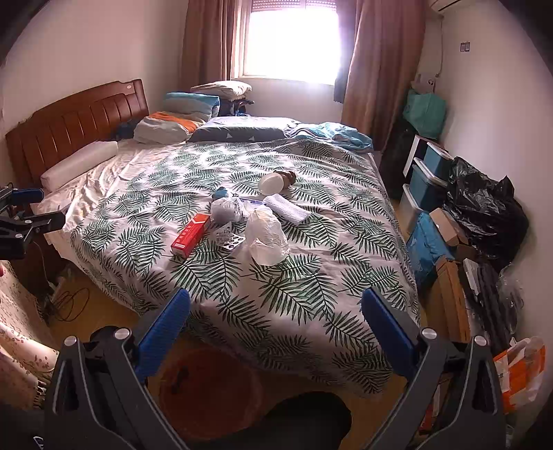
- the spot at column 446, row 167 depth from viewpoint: 1.076 m
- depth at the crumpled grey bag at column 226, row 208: 0.548 m
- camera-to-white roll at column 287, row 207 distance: 0.606 m
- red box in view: yes
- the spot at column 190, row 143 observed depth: 1.185 m
